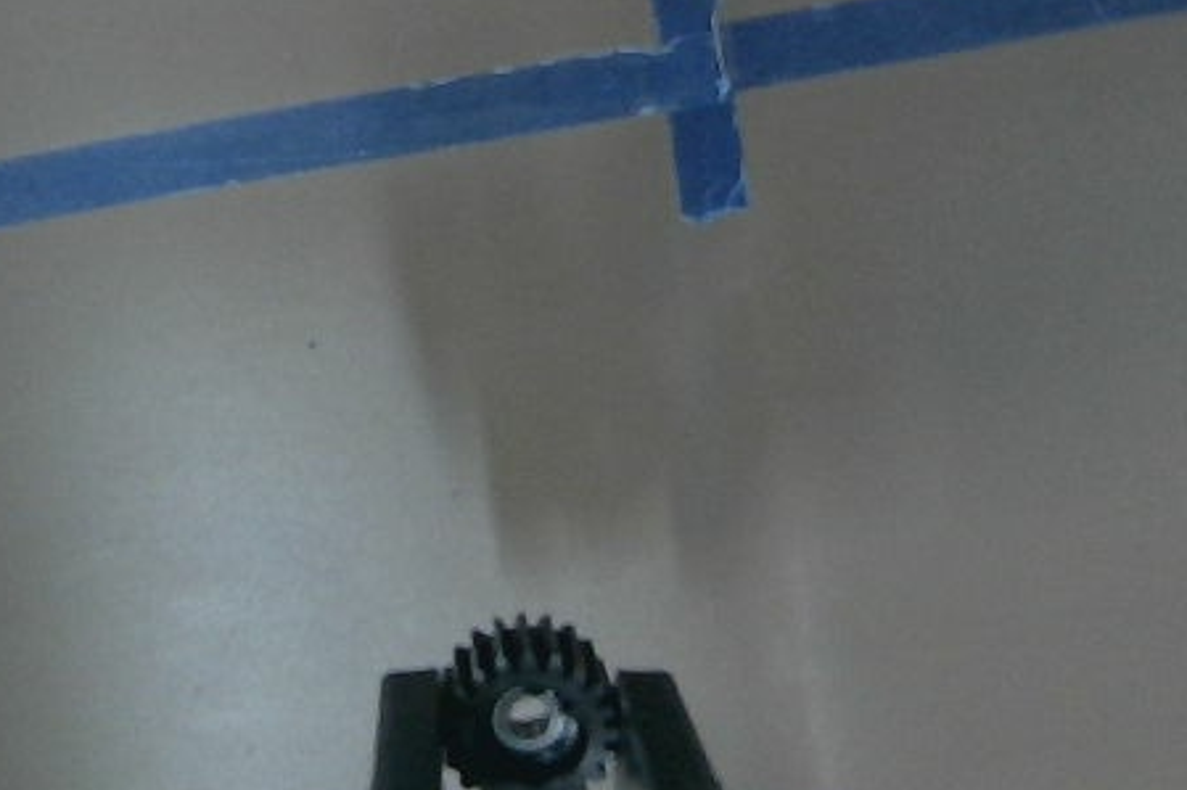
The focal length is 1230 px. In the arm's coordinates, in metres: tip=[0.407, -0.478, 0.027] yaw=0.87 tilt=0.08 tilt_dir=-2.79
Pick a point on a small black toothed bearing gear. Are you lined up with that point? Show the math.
Small black toothed bearing gear: at (530, 722)
Going straight down, the gripper lands at: (526, 749)
Gap right in the image: about 0.000 m
Gap up in the image: about 0.009 m
Image right, in the arm's axes = (cos(yaw), sin(yaw)) = (cos(0.87), sin(0.87)) = (0.645, 0.764)
Image up, in the arm's axes = (-sin(yaw), cos(yaw)) = (-0.764, 0.645)
Move = gap right * image right + gap up * image up = 0.000 * (0.645, 0.764) + 0.009 * (-0.764, 0.645) = (-0.007, 0.006) m
Goal = tip + move = (0.407, -0.478) + (-0.007, 0.006) = (0.400, -0.472) m
Distance to move = sqrt((-0.007)^2 + 0.006^2) = 0.009 m
Lined up (within 0.02 m)? 0.009 < 0.02, so yes
